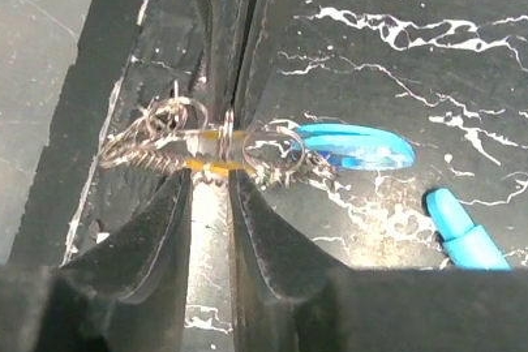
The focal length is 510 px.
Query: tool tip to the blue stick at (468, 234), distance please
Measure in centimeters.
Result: 30.3 cm
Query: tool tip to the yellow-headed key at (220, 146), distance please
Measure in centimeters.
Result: 2.1 cm
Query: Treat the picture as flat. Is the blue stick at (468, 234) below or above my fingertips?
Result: below
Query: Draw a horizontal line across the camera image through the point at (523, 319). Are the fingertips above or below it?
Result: above
